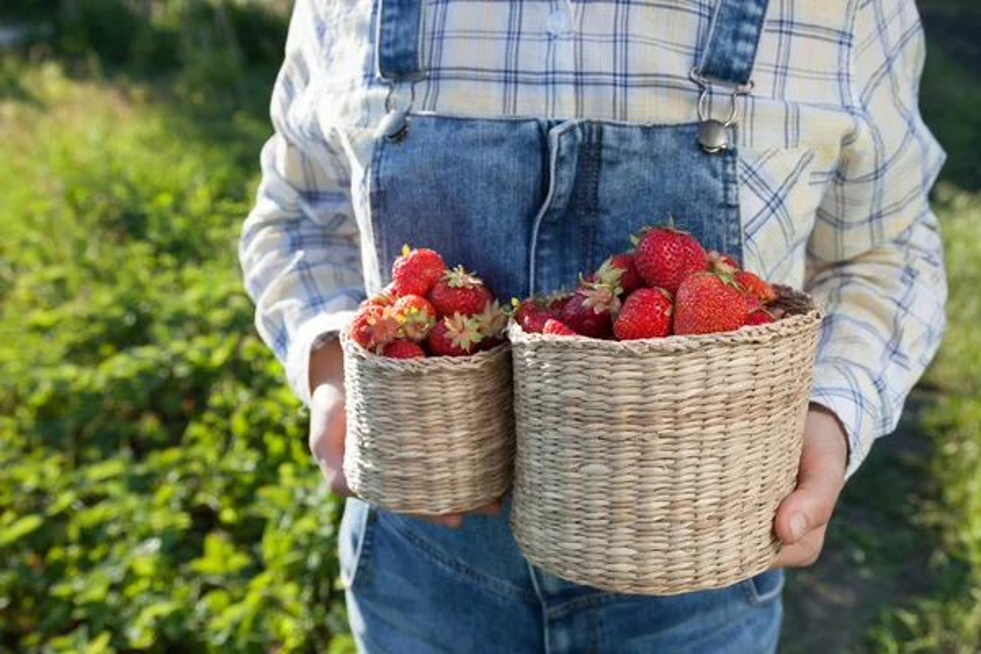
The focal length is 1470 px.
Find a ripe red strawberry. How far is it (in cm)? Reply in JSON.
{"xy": [708, 304], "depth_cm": 87.7}
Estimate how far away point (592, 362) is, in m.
0.879
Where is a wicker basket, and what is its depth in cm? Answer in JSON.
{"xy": [659, 450], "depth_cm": 89.2}
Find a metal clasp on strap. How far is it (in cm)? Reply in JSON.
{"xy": [710, 125], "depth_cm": 96.4}
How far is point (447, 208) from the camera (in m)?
1.011
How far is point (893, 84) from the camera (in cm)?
101.7
